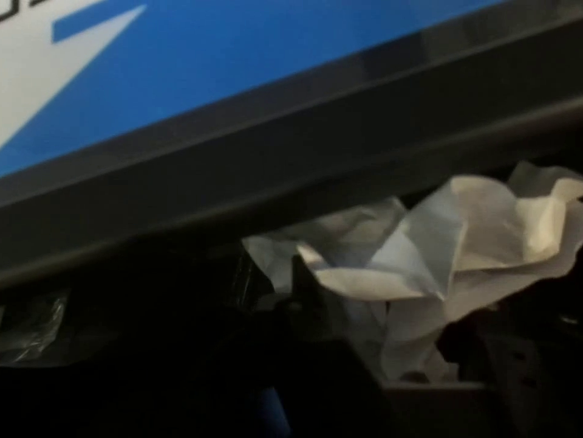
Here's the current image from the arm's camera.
Check which of the crumpled white paper at (423, 255) and point (452, 63) is farther from the camera. Reply in plain English.

Farther: the crumpled white paper at (423, 255)

i need the depth for point (6, 41)
Reply in plain English.

Maybe 0.115 meters.

Tell me how far into the scene point (78, 227) sits, measured from the camera. Reply in plain English.

Somewhere near 0.095 meters.

Which sits in front relative to the camera, point (506, 317) or point (6, 295)? Reply in plain English.

point (6, 295)

Please report the distance between the lens and point (46, 243). Reply in plain English.

That's 0.097 meters.

I'd like the distance from the camera to point (421, 247). Reply in plain English.

Approximately 0.121 meters.

I'm wondering how far the crumpled white paper at (423, 255) is from point (46, 243). Reply in plain English.

Close to 0.092 meters.

